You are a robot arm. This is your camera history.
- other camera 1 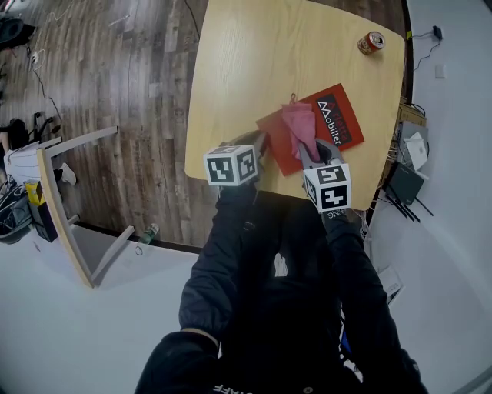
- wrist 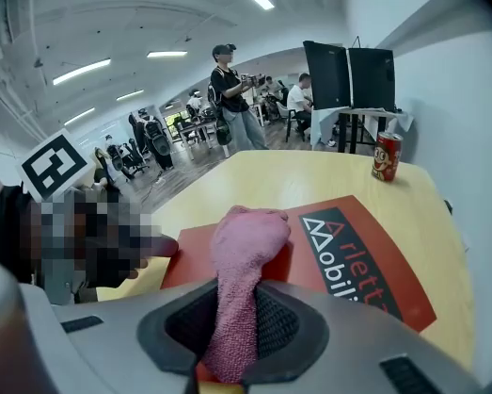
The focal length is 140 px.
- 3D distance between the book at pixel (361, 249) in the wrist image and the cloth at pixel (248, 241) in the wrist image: 10.9 cm
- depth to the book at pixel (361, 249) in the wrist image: 11.0 cm
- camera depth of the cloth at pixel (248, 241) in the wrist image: 10.7 cm
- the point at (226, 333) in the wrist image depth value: 6.6 cm
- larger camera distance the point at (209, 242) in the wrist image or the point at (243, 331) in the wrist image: the point at (209, 242) in the wrist image
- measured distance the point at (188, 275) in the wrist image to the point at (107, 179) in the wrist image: 241.4 cm
